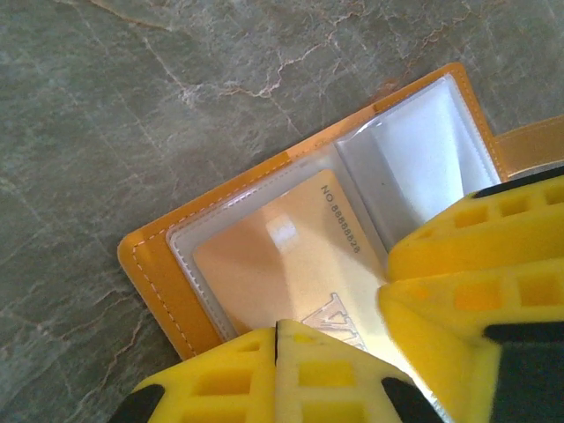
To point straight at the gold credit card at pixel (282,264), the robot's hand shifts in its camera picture up.
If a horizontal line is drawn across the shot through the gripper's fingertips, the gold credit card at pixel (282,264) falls above it.
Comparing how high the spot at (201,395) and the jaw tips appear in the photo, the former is lower.
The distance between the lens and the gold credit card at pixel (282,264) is 0.102 meters.
